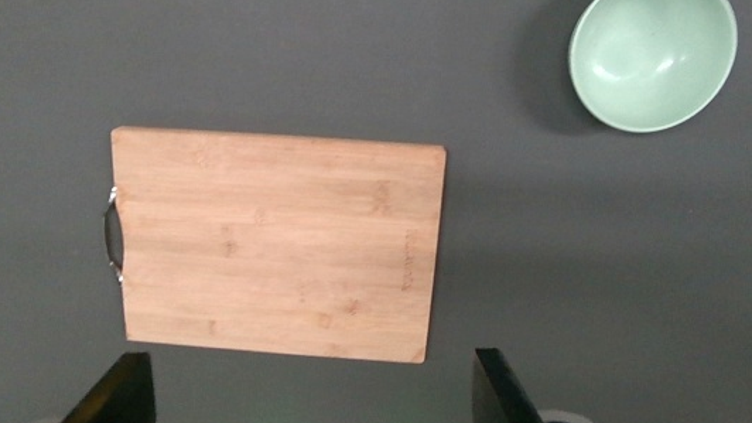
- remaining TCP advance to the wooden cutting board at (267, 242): 395mm
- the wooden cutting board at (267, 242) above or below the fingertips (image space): above
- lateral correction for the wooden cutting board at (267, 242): left
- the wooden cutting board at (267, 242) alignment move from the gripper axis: left: 74mm, down: 38mm
